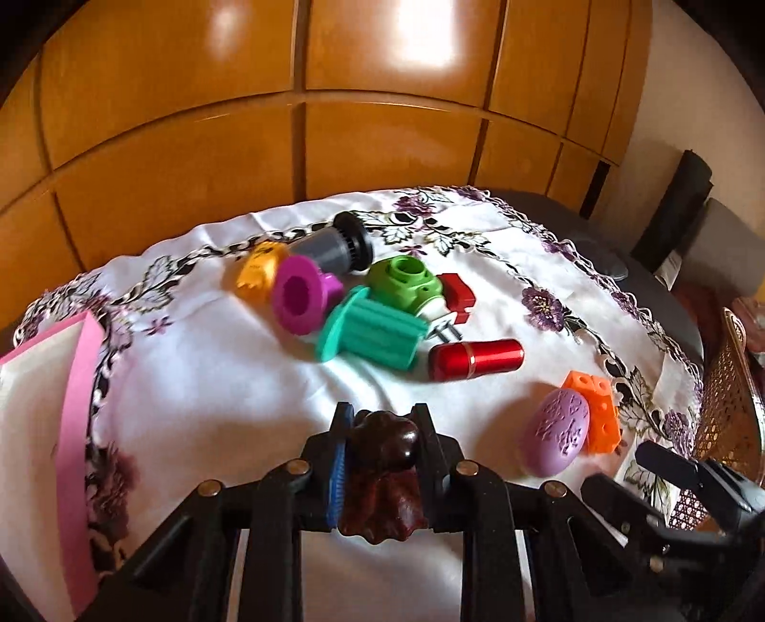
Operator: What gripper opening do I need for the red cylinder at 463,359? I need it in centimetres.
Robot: 2.2
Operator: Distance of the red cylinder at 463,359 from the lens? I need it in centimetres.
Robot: 18.2
